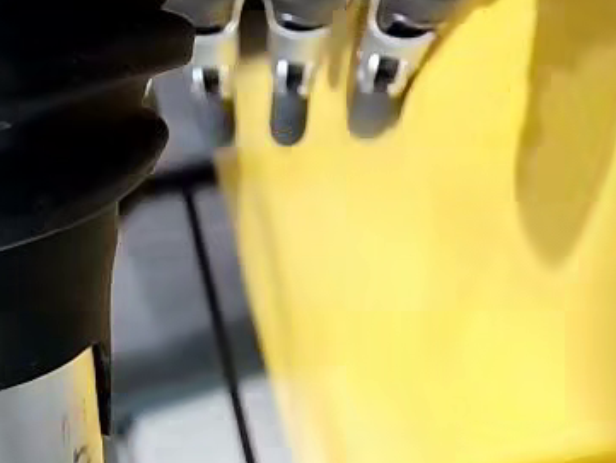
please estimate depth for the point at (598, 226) 4.9 inches
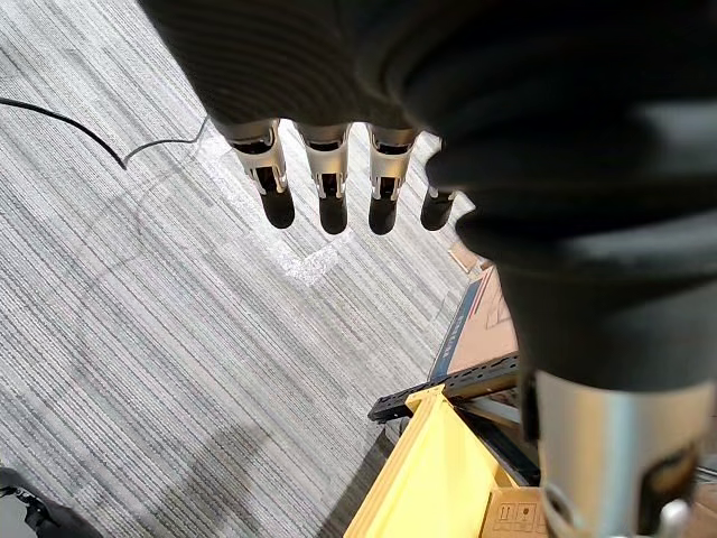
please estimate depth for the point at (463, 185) 2.2 inches
